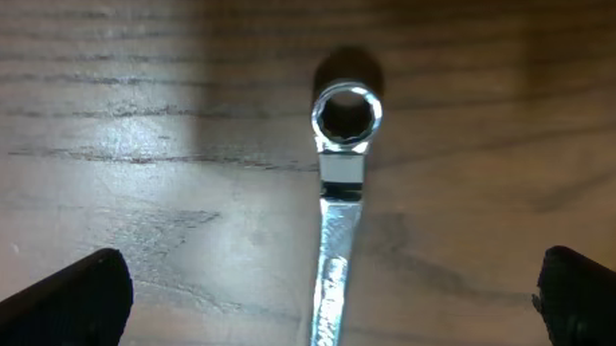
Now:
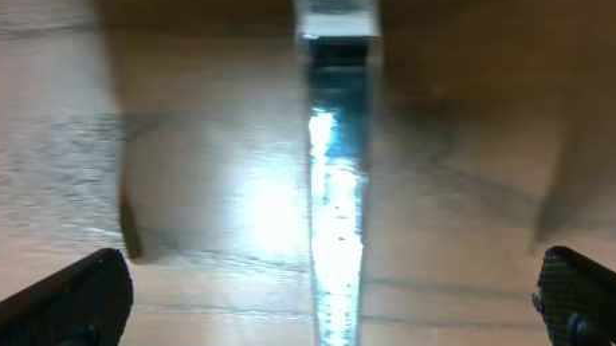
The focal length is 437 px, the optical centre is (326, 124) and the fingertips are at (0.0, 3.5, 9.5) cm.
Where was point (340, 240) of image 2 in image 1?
[330, 301]
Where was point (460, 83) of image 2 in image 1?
[411, 204]
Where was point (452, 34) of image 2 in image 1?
[406, 176]
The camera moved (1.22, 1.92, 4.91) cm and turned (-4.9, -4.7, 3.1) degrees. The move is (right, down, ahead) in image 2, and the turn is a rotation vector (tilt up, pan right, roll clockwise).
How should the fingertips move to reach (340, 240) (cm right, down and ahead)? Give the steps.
Same point in image 1: (330, 301)
Lens distortion: small
With the camera's turn undone = (330, 301) rotated by (4.9, 4.7, -3.1) degrees = (374, 258)
Disparity in x = 374 - 340 = 34 px
Pixels from centre = 374 - 326 = 48 px
Depth = (focal length * move right - pixels from centre * move ahead) / disparity = (437 * 1.22 - 48 * 4.91) / 34 = (533.14 - 235.68) / 34 = 297.46 / 34 = 8.7 cm
Right of the camera = (x - centre x) * depth / focal length = (340 - 326) * 8.7 / 437 = 0.3 cm
Down from the camera = (y - centre y) * depth / focal length = (240 - 124) * 8.7 / 437 = 2.3 cm
Offset = (right, down, depth) - fingertips = (0.3, 2.3, 8.7) - (0.0, 3.5, 9.5) = (0.3, -1.2, -0.8) cm
Between the fingers? maybe
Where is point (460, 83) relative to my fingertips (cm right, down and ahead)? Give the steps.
Same point in image 1: (411, 204)
Lens distortion: small
With the camera's turn undone = (411, 204) rotated by (4.9, 4.7, -3.1) degrees = (451, 161)
Disparity in y = 161 - 83 = 78 px
Pixels from centre = 161 - 124 = 37 px
Depth = (focal length * move down - pixels from centre * move ahead) / disparity = (437 * 1.92 - 37 * 4.91) / 78 = (839.04 - 181.67) / 78 = 657.37 / 78 = 8.4 cm
Right of the camera = (x - centre x) * depth / focal length = (460 - 326) * 8.4 / 437 = 2.6 cm
Down from the camera = (y - centre y) * depth / focal length = (83 - 124) * 8.4 / 437 = -0.8 cm
Offset = (right, down, depth) - fingertips = (2.6, -0.8, 8.4) - (0.0, 3.5, 9.5) = (2.6, -4.3, -1.1) cm
Between the fingers? no
